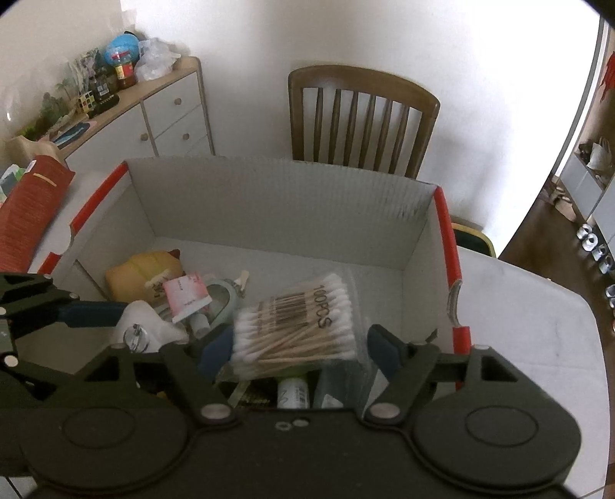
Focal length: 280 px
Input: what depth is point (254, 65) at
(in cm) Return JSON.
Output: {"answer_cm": 75.7}
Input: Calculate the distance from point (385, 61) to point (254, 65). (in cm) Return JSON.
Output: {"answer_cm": 41.2}
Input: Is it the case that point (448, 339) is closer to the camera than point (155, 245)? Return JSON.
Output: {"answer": true}
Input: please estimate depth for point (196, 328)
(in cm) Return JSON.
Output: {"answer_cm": 17.9}
